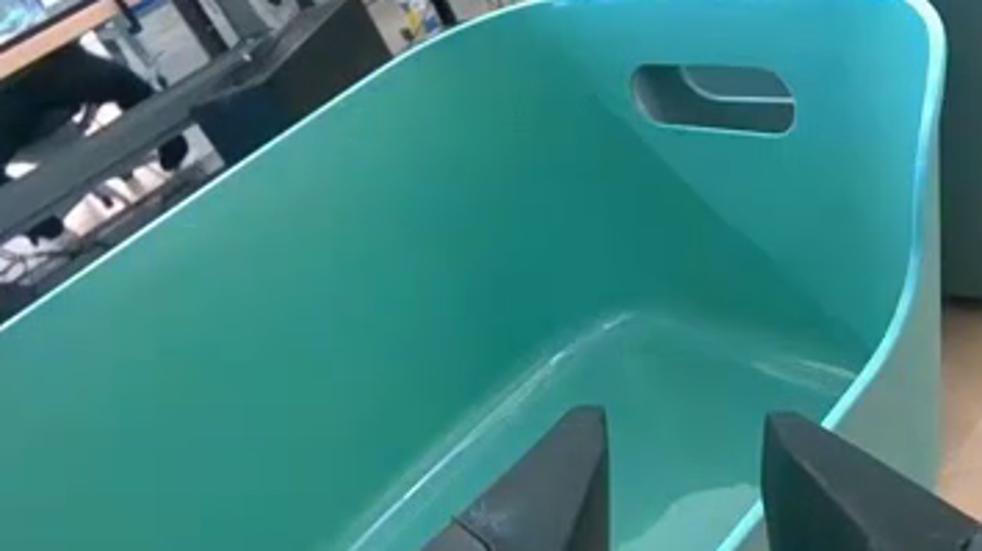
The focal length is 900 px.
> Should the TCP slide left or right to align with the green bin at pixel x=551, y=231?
left
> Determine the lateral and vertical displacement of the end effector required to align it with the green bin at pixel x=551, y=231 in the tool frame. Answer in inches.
1.1 inches left and 1.2 inches down
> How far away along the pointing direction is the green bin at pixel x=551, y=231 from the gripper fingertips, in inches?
7.9 inches
